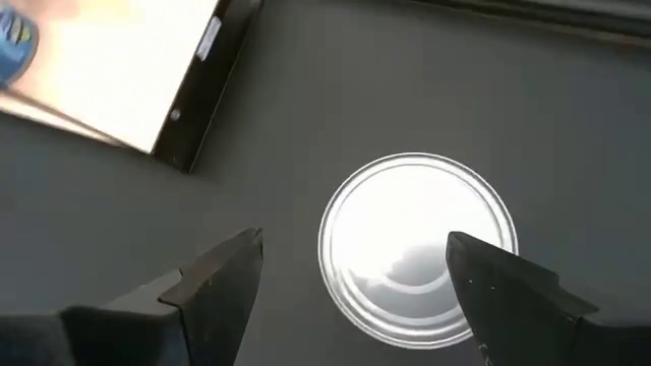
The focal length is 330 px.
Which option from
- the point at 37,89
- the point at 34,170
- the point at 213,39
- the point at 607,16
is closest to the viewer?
the point at 607,16

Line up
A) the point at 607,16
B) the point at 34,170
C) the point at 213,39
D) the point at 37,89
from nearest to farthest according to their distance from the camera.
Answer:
1. the point at 607,16
2. the point at 213,39
3. the point at 37,89
4. the point at 34,170

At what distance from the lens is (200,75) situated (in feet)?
0.857

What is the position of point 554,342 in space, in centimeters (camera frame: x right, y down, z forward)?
(4.4, 3.0, 6.3)

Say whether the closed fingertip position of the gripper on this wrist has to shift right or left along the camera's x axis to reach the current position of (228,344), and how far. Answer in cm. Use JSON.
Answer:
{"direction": "left", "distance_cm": 3.4}

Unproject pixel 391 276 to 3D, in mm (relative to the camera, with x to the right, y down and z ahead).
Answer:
(29, 40, 147)

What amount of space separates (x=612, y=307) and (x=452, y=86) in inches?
8.06

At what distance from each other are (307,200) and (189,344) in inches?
7.36

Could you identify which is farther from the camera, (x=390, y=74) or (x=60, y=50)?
(x=60, y=50)

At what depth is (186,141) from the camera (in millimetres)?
266

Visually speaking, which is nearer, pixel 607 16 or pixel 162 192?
pixel 607 16

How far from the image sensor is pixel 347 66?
0.870 feet

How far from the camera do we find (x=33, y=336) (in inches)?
1.30

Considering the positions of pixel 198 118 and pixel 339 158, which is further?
pixel 198 118

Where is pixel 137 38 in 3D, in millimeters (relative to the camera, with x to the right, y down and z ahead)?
(-158, -124, 276)

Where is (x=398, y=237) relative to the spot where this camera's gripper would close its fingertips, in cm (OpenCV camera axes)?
(2.3, 0.5, 4.0)

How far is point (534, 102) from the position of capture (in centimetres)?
22.1

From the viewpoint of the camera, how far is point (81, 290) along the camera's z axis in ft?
0.906

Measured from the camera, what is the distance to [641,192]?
19.2 centimetres

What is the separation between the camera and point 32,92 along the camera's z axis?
291 millimetres

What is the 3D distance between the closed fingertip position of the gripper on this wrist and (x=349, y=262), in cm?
4.6

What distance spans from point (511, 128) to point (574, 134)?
3.7 centimetres

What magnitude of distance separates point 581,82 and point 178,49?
290 millimetres

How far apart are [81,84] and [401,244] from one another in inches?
11.61

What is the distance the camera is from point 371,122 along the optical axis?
9.75 inches

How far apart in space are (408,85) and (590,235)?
0.495 feet

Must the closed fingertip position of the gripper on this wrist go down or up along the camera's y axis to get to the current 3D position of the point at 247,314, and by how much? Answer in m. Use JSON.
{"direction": "down", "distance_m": 0.017}
